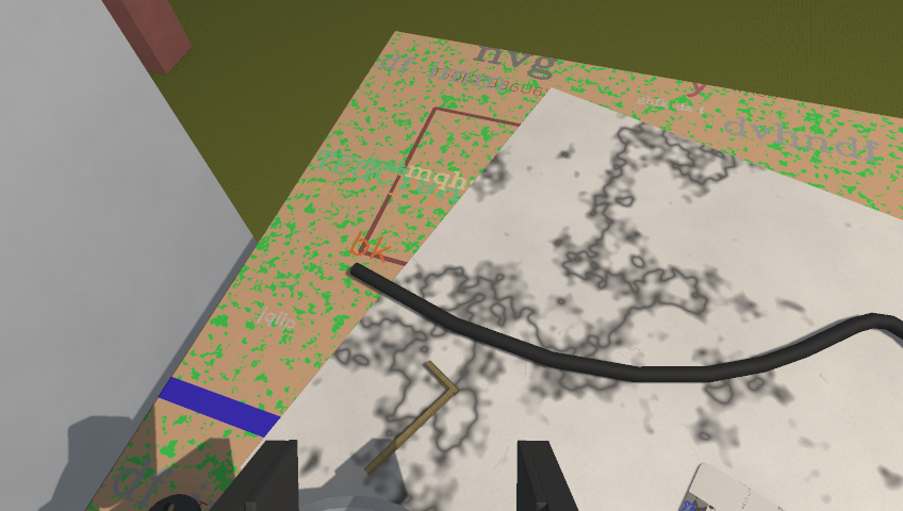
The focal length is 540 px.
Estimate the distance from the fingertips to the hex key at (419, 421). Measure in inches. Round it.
3 inches
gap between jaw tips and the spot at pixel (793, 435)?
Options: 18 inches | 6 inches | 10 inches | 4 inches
6 inches
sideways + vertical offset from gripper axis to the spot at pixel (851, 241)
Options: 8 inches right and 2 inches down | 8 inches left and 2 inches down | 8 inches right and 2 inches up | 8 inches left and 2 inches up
8 inches right and 2 inches up
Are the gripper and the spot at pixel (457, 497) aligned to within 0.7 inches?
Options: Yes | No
No
